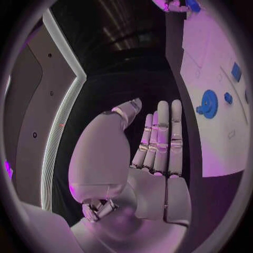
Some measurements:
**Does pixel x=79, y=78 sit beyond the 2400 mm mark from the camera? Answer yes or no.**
No.

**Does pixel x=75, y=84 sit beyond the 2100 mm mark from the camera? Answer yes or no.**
No.

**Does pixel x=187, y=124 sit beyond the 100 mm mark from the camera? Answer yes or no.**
Yes.

